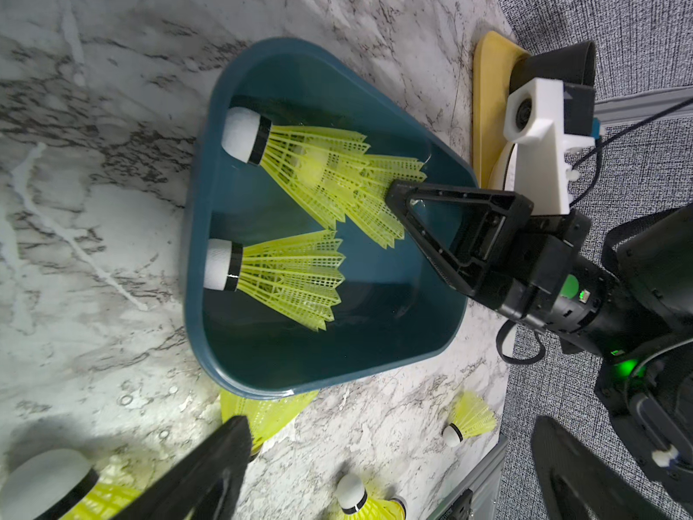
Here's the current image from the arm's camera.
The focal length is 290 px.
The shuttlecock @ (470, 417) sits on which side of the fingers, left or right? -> right
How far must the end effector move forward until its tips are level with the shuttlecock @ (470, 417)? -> 230 millimetres
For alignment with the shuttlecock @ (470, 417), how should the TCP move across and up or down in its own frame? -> right 129 millimetres, down 300 millimetres
